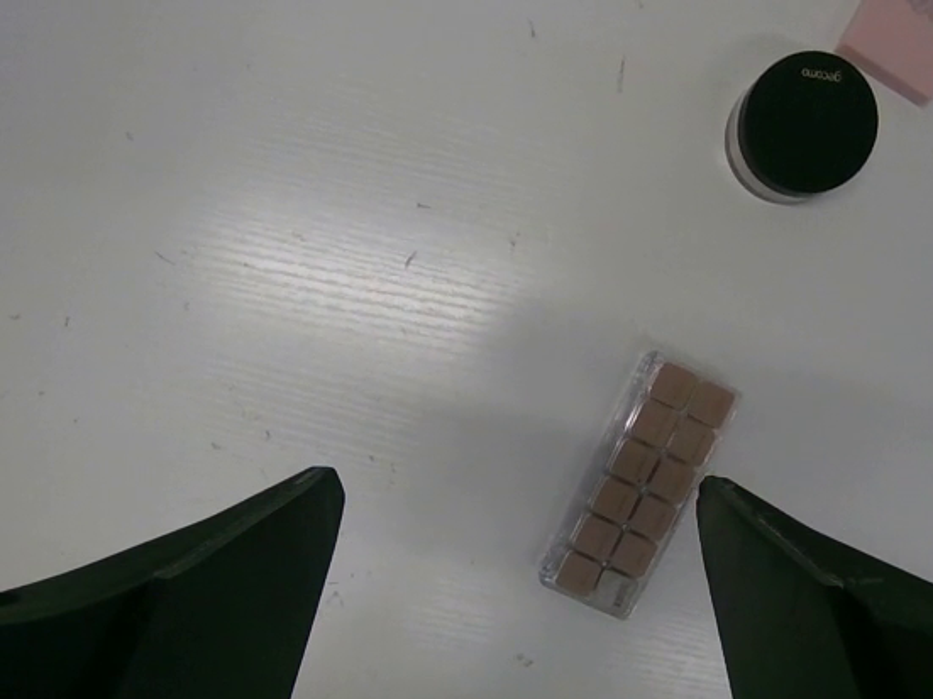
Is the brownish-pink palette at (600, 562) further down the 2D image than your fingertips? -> Yes.
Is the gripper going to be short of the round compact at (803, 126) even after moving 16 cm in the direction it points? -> yes
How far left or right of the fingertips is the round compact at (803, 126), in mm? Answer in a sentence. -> Laterally, the round compact at (803, 126) lies away from the gripper tips by 122 mm to the right.
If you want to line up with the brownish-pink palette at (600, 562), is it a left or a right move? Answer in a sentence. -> Compared with the jaws, the brownish-pink palette at (600, 562) is off to the right.
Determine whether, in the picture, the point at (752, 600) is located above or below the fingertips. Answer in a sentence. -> In the picture, the point at (752, 600) is below the fingertips.
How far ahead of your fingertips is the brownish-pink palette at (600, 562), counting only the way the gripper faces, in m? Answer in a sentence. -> The brownish-pink palette at (600, 562) lies ahead of the gripper tips, along the gripper axis, by 0.071 m.
